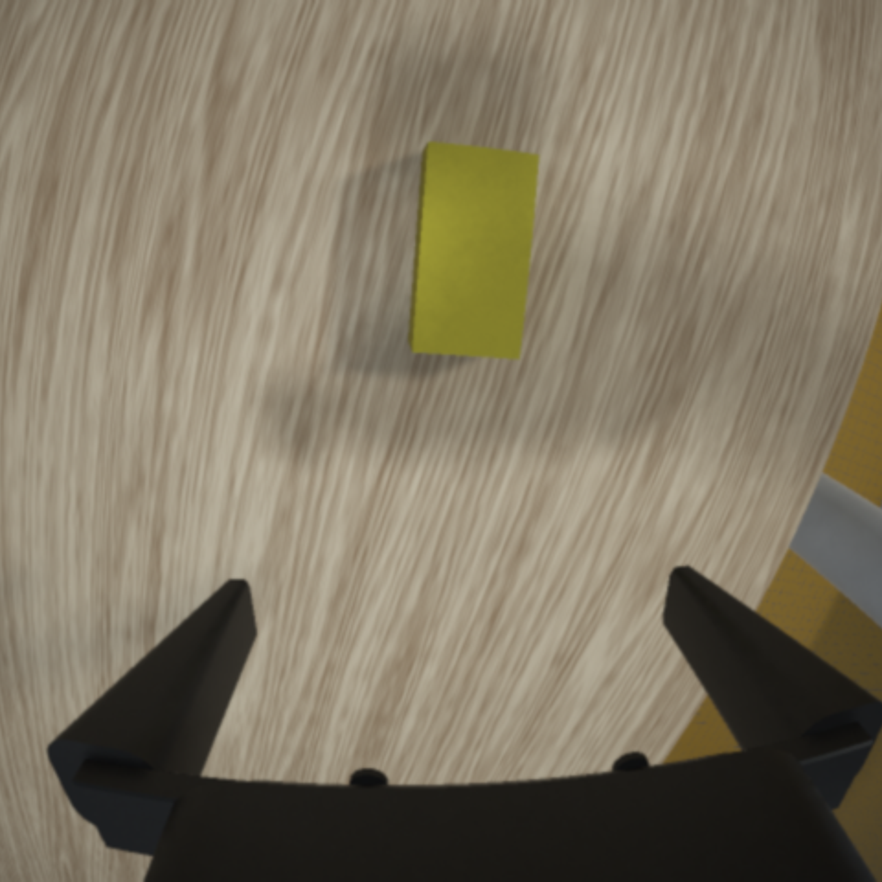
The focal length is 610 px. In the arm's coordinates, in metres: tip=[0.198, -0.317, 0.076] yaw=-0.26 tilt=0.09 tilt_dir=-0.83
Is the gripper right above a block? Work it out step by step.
Block: pixel (473, 250)
Where the gripper would land: (428, 469)
Offset right in the image ~ 0.012 m
Offset up in the image ~ 0.078 m
Image right, in the arm's axes = (cos(yaw), sin(yaw)) = (cos(-0.26), sin(-0.26)) = (0.966, -0.257)
Image up, in the arm's axes = (-sin(yaw), cos(yaw)) = (0.257, 0.966)
Move = offset right * image right + offset up * image up = 0.012 * (0.966, -0.257) + 0.078 * (0.257, 0.966) = (0.032, 0.072) m
New position = tip + move = (0.198, -0.317) + (0.032, 0.072) = (0.230, -0.245) m
Length of the move = sqrt(0.032**2 + 0.072**2) = 0.079 m
Lined up (within 0.02 m)? 0.079 >= 0.02, so no
